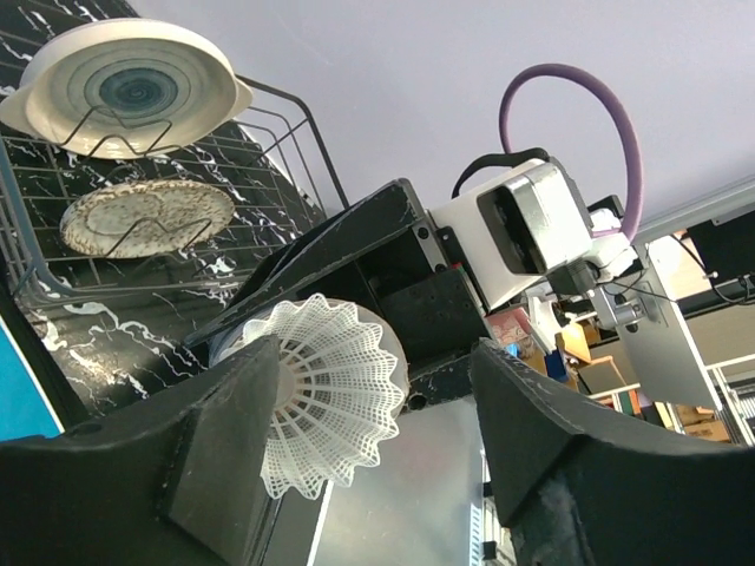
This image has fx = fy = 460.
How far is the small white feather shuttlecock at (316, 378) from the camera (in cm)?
15.7
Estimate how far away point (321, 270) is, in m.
0.216
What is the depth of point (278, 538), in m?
0.485
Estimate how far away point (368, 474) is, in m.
0.637
